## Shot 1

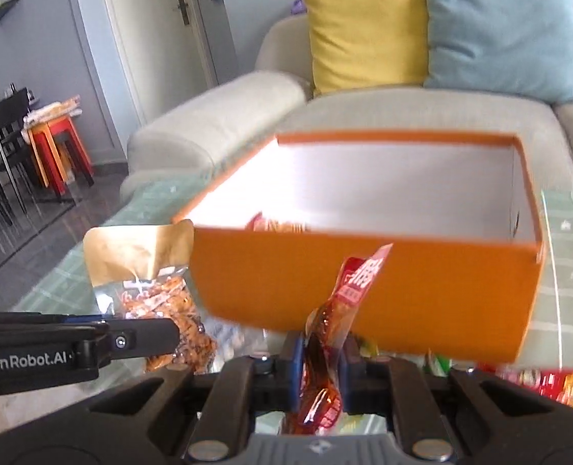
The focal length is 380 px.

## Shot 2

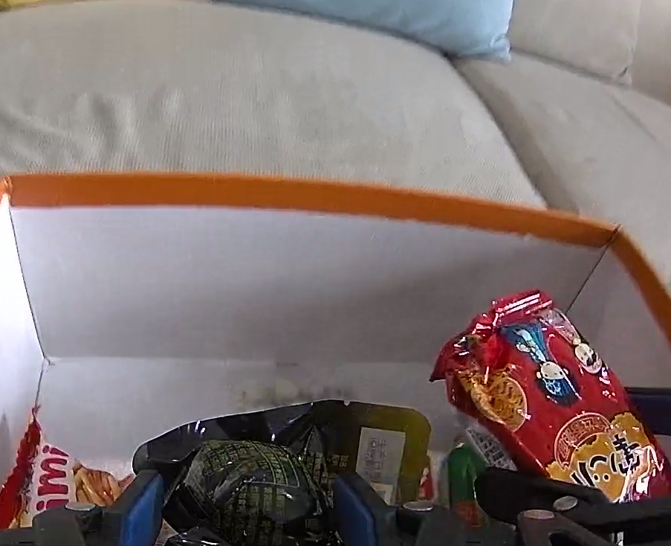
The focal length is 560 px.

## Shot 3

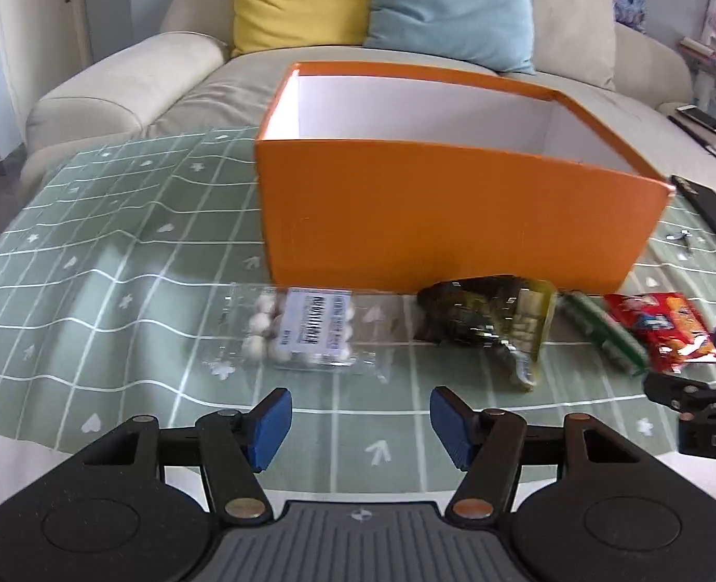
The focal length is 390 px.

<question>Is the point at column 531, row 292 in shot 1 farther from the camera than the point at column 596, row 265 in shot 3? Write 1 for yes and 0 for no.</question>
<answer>0</answer>
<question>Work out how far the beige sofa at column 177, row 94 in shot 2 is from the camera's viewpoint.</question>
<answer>48.2 centimetres.</answer>
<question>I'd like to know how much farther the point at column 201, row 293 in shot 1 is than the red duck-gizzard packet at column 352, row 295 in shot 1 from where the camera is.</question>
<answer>22.9 centimetres.</answer>
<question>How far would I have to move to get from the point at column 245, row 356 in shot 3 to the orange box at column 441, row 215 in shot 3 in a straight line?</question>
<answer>14.8 centimetres.</answer>
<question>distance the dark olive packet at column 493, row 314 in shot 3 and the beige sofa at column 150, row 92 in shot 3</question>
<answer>72.3 centimetres.</answer>
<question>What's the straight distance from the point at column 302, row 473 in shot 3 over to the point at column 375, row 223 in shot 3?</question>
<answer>14.8 centimetres.</answer>
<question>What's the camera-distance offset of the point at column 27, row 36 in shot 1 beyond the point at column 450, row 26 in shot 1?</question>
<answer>126.9 centimetres.</answer>
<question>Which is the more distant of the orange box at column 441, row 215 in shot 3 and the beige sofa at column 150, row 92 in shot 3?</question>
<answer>The beige sofa.</answer>
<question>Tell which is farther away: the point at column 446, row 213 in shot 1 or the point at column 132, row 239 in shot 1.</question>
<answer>The point at column 446, row 213 in shot 1.</answer>
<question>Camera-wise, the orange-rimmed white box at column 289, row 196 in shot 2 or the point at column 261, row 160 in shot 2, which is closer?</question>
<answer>The orange-rimmed white box at column 289, row 196 in shot 2.</answer>
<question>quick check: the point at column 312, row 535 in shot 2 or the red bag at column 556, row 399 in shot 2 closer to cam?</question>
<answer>The point at column 312, row 535 in shot 2.</answer>
